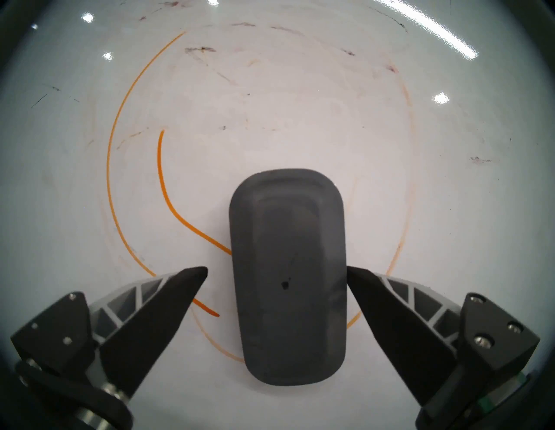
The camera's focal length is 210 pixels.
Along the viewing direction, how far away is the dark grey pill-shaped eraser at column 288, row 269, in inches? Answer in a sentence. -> In this image, the depth of the dark grey pill-shaped eraser at column 288, row 269 is roughly 4.1 in.
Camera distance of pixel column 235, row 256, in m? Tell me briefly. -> Pixel column 235, row 256 is at a depth of 0.108 m.
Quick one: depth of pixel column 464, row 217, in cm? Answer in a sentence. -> The distance from the camera to pixel column 464, row 217 is 12.8 cm.
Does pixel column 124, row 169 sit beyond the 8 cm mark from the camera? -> Yes.
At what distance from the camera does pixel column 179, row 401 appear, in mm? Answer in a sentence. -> The distance between the lens and pixel column 179, row 401 is 141 mm.
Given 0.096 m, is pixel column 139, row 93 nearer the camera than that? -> No.
